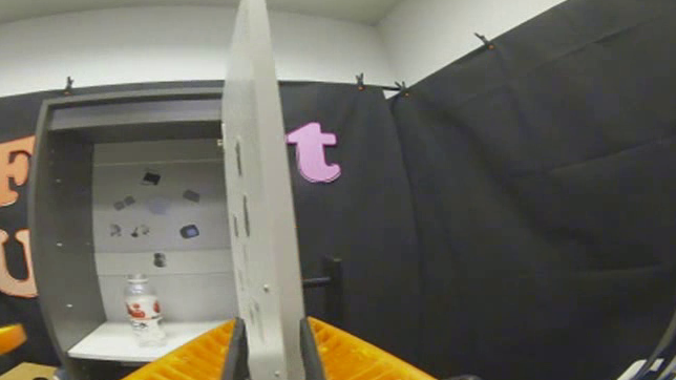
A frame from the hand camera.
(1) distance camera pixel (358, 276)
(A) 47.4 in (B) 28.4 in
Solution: (A) 47.4 in
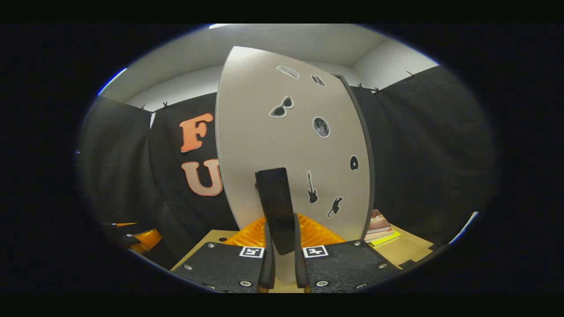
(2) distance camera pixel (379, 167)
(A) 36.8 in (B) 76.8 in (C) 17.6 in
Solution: (A) 36.8 in
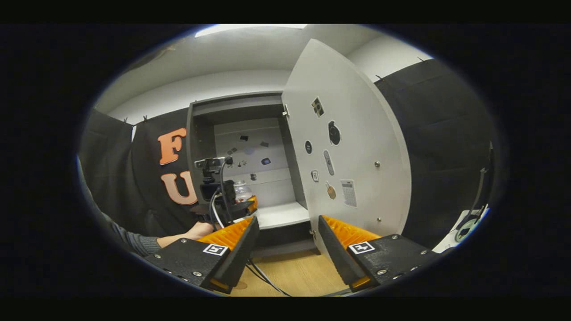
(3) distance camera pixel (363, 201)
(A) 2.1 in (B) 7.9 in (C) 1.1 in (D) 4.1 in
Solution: (B) 7.9 in
